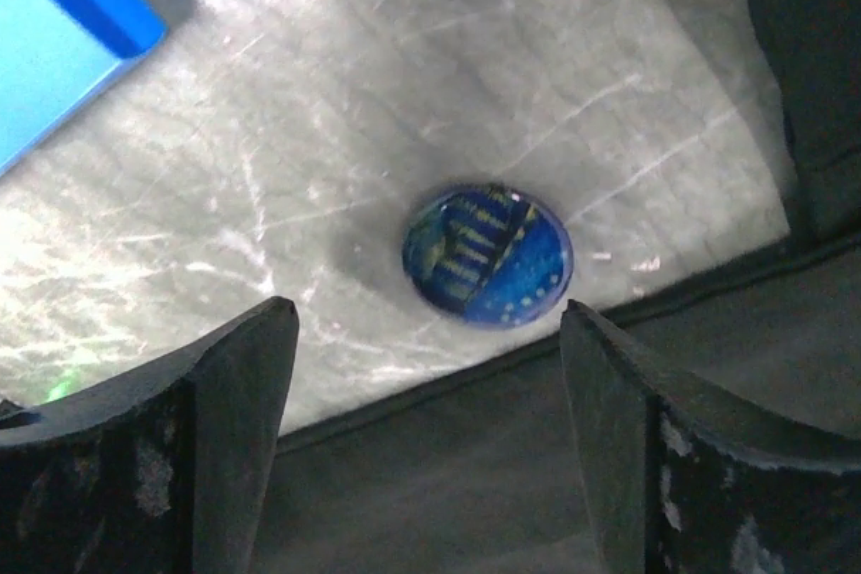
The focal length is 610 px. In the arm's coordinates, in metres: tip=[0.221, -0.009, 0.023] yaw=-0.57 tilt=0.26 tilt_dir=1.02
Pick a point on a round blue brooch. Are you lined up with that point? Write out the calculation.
Round blue brooch: at (487, 252)
Going straight down, the gripper lands at: (428, 275)
Gap right in the image ≈ 0.015 m
Gap up in the image ≈ 0.008 m
Image right, in the arm's axes = (cos(yaw), sin(yaw)) = (cos(-0.57), sin(-0.57)) = (0.842, -0.540)
Image up, in the arm's axes = (-sin(yaw), cos(yaw)) = (0.540, 0.842)
Move = gap right * image right + gap up * image up = 0.015 * (0.842, -0.540) + 0.008 * (0.540, 0.842) = (0.017, -0.001) m
Target = tip + move = (0.221, -0.009) + (0.017, -0.001) = (0.238, -0.010) m
Distance to move = sqrt(0.017^2 + (-0.001)^2) = 0.017 m
Lined up (within 0.02 m)? 0.017 < 0.02, so yes
